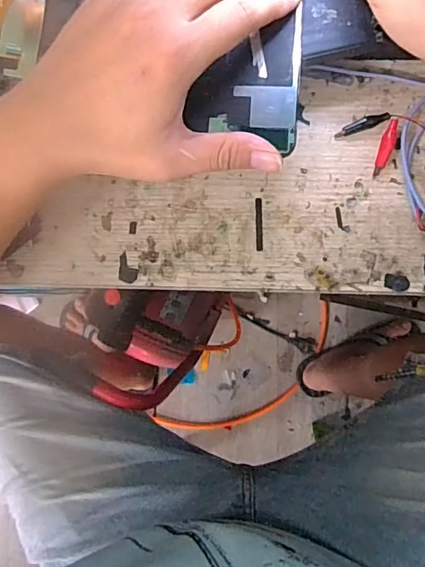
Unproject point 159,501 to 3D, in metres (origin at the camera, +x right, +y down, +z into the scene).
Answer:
(-0.059, 0.242, 0.552)

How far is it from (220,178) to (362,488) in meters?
0.398

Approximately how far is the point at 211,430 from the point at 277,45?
899 millimetres

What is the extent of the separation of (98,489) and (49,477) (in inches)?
2.19

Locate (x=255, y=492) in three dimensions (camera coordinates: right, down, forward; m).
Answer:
(0.049, 0.236, 0.557)

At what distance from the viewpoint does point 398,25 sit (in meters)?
0.255

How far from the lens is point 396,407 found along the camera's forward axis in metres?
0.583

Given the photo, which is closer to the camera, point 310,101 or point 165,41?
point 165,41

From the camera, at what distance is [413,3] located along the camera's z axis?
0.243m

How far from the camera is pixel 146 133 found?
0.880ft

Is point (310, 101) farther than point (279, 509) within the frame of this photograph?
No

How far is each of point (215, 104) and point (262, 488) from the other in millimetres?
439

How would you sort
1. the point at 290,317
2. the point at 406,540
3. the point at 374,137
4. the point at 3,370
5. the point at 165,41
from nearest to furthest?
the point at 165,41
the point at 374,137
the point at 406,540
the point at 3,370
the point at 290,317

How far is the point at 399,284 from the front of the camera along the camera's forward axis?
32.3cm

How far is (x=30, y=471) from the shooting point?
551mm

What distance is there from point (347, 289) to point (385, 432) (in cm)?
31.5

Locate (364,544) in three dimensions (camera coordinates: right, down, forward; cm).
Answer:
(16.0, 27.4, 52.0)

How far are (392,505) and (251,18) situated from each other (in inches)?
19.54

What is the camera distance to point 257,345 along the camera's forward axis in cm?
107.5

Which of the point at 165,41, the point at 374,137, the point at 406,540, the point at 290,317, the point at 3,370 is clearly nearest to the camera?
the point at 165,41

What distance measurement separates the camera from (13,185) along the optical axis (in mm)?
278

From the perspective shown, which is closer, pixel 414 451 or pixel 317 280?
pixel 317 280

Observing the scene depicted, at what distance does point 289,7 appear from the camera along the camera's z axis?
0.922 ft
